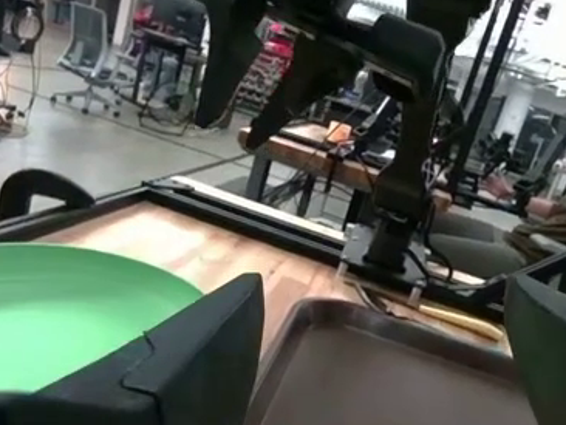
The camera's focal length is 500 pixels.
What is the fingertip distance to the dark tray seen at <379, 387>?
approximately 38.5 centimetres

